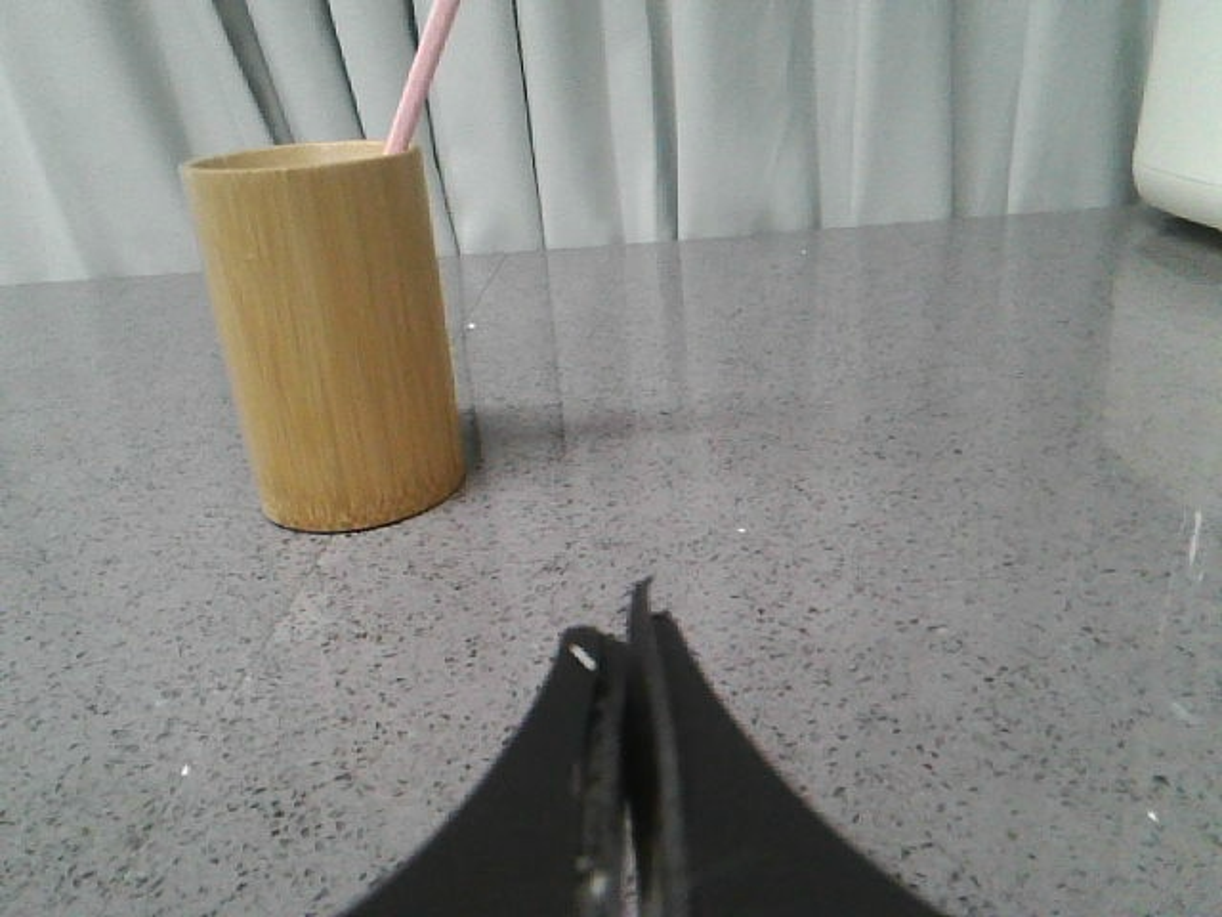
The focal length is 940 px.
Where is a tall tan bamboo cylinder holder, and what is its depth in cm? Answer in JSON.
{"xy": [337, 333], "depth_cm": 31.9}
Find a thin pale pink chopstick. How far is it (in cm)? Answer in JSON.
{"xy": [421, 79], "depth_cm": 31.9}
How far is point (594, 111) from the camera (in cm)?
72.8
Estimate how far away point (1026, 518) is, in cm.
31.8
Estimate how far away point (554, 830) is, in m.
0.071
